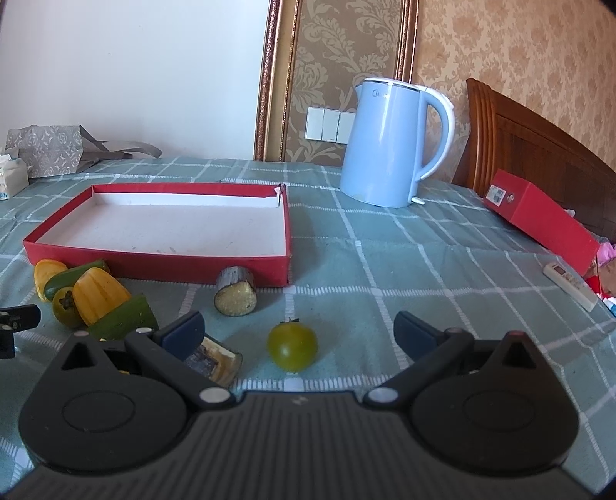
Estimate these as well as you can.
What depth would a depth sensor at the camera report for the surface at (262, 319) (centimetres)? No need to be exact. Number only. 24
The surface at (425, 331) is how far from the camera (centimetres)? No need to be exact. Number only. 10
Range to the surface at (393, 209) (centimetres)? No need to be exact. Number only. 50
